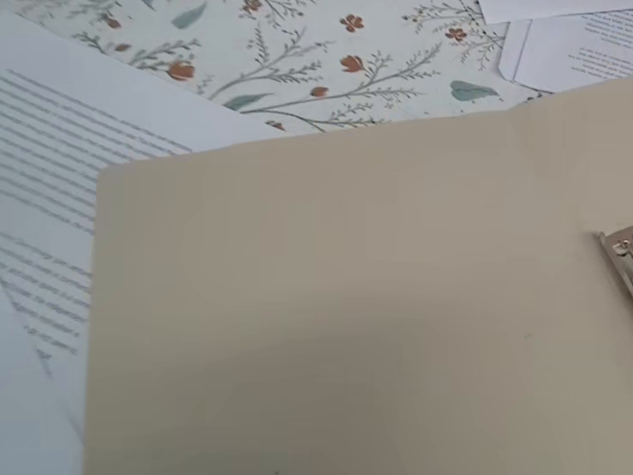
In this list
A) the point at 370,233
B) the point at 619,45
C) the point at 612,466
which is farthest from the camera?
the point at 619,45

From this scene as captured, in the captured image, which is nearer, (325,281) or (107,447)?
(107,447)

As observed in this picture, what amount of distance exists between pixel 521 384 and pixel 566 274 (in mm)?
65

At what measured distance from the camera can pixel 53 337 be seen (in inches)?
11.76

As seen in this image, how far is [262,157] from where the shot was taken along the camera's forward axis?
0.346m

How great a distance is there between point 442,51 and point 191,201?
19.0 centimetres

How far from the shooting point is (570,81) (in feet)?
1.207

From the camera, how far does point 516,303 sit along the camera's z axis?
282mm

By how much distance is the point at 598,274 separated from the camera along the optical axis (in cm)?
28.6

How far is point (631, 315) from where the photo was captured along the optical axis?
273 mm

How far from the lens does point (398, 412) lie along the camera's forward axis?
0.859 ft

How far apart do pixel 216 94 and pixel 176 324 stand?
0.145 meters

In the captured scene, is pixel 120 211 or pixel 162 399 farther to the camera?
pixel 120 211

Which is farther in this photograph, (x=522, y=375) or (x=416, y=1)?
(x=416, y=1)

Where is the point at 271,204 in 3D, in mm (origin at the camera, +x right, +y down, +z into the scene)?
(-21, -17, 327)

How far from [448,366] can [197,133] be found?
194 mm

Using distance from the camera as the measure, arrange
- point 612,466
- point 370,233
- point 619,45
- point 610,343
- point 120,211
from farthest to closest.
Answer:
point 619,45 → point 120,211 → point 370,233 → point 610,343 → point 612,466

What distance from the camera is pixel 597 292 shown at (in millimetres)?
281

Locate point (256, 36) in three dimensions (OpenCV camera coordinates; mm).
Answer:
(-36, -126, 403)

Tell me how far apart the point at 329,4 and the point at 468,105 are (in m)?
0.130

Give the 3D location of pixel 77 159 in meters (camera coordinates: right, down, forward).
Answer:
(-0.124, -0.041, 0.354)

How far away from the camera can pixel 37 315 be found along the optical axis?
0.305 meters

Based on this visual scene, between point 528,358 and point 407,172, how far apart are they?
122 millimetres
